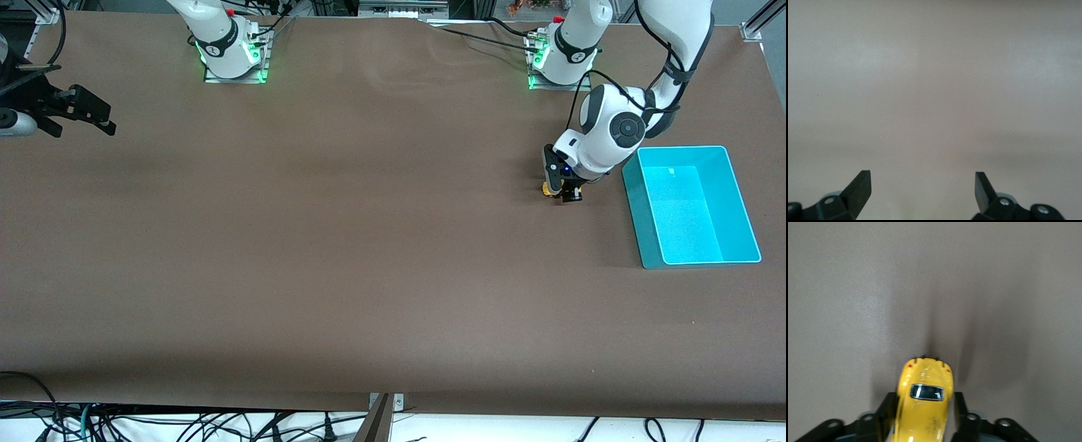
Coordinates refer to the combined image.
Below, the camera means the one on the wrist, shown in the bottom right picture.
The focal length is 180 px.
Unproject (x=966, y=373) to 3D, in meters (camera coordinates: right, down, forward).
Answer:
(0.028, 0.038, 0.167)

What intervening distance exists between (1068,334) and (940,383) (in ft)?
0.444

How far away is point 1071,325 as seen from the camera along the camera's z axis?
6.76 inches

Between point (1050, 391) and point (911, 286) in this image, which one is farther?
point (1050, 391)

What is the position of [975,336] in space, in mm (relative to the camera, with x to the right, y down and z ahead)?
(36, 2, 164)

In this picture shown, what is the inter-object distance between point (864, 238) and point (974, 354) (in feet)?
0.455

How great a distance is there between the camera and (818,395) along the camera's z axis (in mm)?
157

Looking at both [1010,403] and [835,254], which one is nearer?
[835,254]

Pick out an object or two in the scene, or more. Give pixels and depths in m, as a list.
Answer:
- yellow beetle car (923, 398): 0.135 m

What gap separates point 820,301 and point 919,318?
0.085m

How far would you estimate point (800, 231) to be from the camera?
14.3cm

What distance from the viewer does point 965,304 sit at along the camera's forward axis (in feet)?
0.527

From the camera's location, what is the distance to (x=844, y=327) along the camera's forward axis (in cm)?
15.3

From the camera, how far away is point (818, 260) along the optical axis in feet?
0.480

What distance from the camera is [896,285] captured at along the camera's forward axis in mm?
154

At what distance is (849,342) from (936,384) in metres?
0.084

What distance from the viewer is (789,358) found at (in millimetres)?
152
